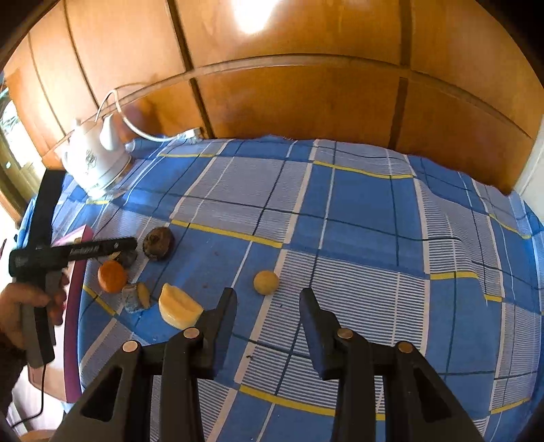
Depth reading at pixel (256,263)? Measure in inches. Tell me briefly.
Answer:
8.9 inches from the camera.
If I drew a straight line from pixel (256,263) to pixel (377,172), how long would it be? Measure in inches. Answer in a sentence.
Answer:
I'd say 9.2 inches.
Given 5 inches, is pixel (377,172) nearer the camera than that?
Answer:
no
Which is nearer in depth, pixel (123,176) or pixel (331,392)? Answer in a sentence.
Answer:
It looks like pixel (331,392) is nearer.
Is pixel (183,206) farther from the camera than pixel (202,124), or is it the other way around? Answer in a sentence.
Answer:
Pixel (202,124) is deeper.
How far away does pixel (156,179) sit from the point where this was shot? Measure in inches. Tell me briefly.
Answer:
About 13.6 inches from the camera.
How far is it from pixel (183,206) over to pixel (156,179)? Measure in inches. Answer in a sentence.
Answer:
It comes to 4.6 inches.
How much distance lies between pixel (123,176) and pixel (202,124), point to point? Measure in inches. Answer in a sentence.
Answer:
It's about 8.7 inches.
